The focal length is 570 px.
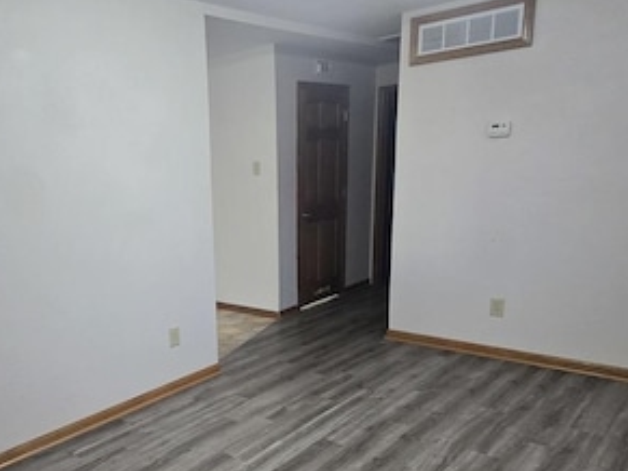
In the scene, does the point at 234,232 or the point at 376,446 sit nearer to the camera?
the point at 376,446

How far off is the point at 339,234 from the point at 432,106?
1939mm

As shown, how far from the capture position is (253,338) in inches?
184

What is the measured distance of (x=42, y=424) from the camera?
8.76 feet

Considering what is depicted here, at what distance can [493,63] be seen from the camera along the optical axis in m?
4.19

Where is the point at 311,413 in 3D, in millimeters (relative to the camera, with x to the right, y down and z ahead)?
(-25, 1023, 3233)

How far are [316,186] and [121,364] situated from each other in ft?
9.52

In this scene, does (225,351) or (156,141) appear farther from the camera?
(225,351)

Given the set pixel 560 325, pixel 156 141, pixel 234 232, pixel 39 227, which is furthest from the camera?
pixel 234 232

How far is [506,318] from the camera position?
4.27 meters

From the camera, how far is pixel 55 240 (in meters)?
2.72

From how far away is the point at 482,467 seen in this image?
8.95 ft

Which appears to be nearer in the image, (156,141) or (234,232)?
(156,141)

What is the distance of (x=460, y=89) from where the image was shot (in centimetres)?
430

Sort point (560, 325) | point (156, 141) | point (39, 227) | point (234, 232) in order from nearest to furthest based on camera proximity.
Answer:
point (39, 227) → point (156, 141) → point (560, 325) → point (234, 232)

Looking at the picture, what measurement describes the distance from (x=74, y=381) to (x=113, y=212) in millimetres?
951

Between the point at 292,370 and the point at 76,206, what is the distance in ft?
6.16

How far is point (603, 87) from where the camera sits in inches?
153

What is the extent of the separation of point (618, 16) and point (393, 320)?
224cm

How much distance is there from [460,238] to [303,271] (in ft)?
5.19

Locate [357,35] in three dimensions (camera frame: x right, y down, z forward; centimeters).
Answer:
(25, -151, 503)

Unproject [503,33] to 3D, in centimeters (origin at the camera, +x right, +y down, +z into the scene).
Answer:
(107, -117, 411)

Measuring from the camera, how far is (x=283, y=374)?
3843mm
